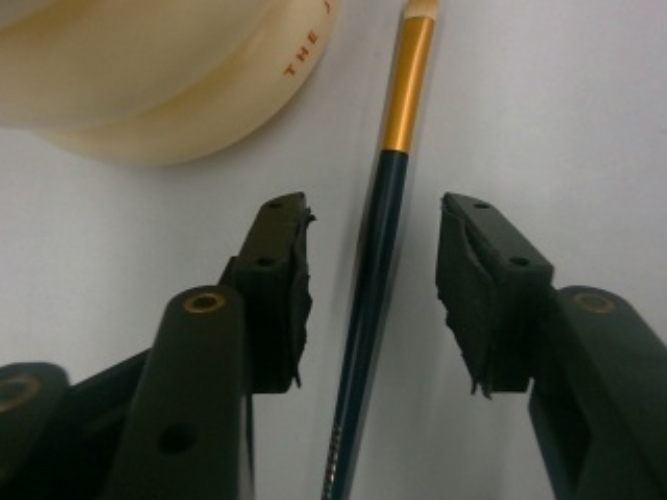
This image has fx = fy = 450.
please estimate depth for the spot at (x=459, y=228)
Looks like 88 mm.
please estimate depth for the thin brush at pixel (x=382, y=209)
Looks like 119 mm.
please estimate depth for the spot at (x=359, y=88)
Looks like 124 mm.
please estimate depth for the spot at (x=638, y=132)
Looks like 111 mm.
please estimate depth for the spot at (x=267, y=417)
Looks like 126 mm.
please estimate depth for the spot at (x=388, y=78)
Looks like 122 mm.
